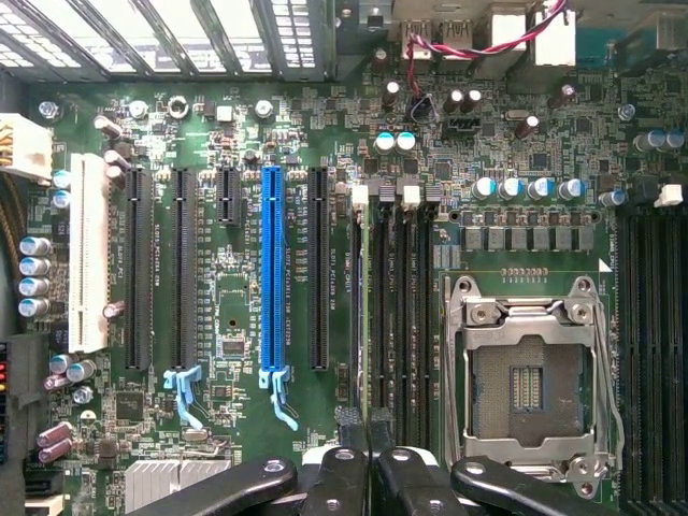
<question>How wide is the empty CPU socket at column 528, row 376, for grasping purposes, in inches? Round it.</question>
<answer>2 inches</answer>
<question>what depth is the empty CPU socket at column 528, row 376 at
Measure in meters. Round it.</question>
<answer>0.19 meters</answer>
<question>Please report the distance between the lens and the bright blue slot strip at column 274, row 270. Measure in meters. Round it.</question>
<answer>0.19 meters</answer>
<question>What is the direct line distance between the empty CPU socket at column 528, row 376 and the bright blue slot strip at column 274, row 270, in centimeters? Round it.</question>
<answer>13 centimeters</answer>
